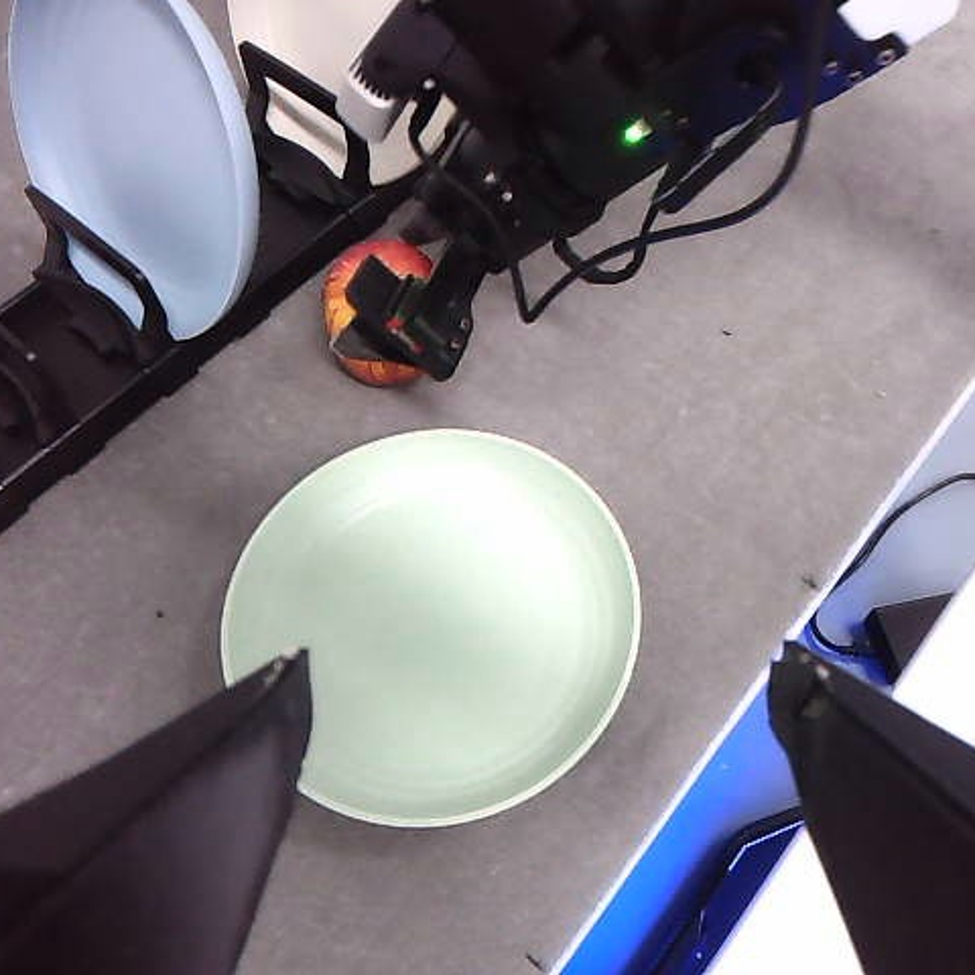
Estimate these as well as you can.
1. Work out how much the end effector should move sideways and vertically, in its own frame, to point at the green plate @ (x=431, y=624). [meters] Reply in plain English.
The alignment correction needed for the green plate @ (x=431, y=624) in the gripper's own frame is 0.056 m left and 0.155 m down.
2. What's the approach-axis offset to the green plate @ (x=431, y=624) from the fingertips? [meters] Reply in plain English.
Along the gripper's pointing direction, the green plate lies ahead of the fingertips by 0.297 m.
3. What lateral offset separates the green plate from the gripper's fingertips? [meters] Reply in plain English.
The lateral shift required before the jaws line up with the green plate is 0.056 m left.
